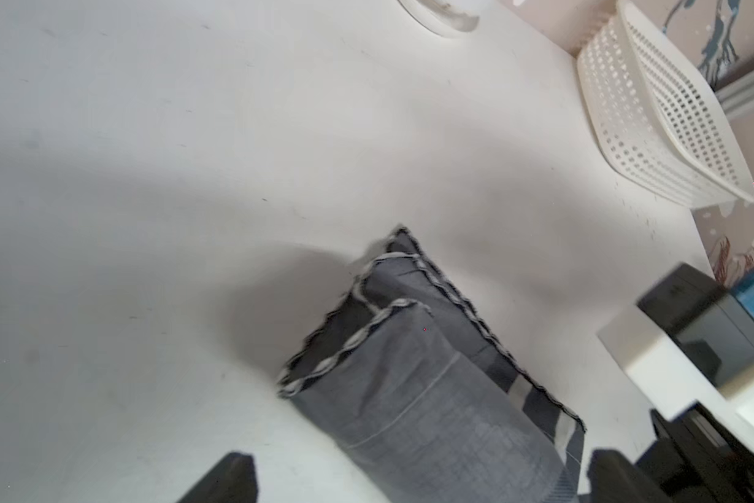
tool tip to the cloth at pixel [404, 377], distance please
Measure in centimeters. A rough figure will do.
Answer:
7 cm.
